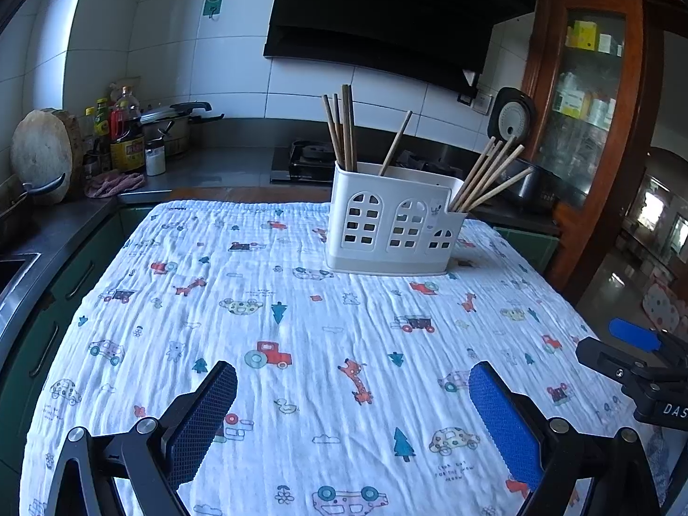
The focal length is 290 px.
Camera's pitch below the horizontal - 31 deg
